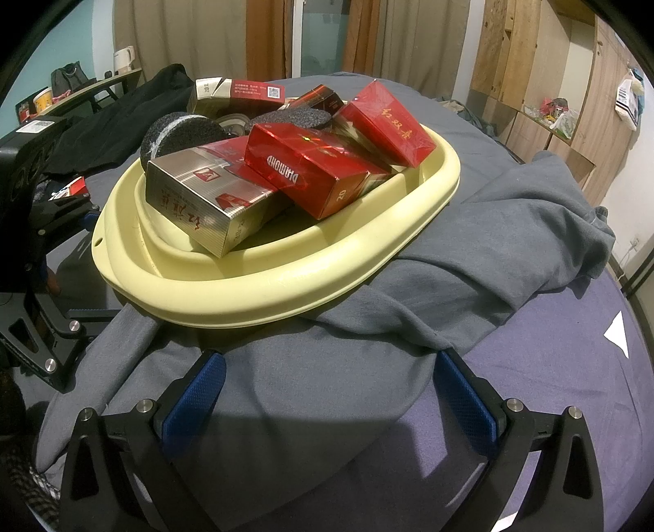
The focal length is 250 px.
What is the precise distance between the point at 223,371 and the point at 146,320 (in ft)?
0.15

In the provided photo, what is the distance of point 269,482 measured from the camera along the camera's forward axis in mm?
72

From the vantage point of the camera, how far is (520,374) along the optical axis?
10.4 centimetres

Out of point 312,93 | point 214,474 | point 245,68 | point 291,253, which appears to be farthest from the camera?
point 245,68

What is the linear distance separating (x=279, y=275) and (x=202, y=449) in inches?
3.04

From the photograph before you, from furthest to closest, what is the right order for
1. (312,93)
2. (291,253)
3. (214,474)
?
(312,93)
(291,253)
(214,474)

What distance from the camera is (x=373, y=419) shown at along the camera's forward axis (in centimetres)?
8.9

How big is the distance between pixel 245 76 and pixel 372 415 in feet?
6.00

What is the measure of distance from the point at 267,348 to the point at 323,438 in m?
0.04

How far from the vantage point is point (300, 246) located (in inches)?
4.38

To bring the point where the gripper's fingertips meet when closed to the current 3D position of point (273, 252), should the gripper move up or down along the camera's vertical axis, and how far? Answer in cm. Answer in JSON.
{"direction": "up", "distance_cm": 4.7}

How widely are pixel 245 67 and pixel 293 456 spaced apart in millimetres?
1833

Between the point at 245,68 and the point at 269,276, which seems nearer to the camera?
the point at 269,276

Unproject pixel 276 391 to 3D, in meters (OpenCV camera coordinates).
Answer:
(-0.020, 0.046, 0.095)

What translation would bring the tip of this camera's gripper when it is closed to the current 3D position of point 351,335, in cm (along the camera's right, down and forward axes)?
(1.1, -1.0, -1.8)

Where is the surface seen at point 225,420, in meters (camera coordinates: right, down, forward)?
(-0.041, 0.058, 0.085)

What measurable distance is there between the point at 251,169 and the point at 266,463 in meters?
0.13

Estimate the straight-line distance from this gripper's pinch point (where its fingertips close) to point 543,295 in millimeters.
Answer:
164

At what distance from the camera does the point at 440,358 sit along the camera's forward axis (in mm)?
99

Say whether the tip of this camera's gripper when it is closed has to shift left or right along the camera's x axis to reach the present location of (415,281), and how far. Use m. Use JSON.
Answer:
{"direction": "right", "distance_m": 0.041}

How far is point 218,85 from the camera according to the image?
0.504 ft

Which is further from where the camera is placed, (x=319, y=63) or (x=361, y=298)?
(x=319, y=63)

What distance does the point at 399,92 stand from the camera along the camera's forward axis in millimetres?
487

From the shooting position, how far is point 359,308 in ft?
0.35

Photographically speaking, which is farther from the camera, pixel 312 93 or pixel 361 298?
pixel 312 93

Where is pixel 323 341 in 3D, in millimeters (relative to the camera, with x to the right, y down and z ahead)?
(-1, 28, 110)

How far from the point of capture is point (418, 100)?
455 millimetres
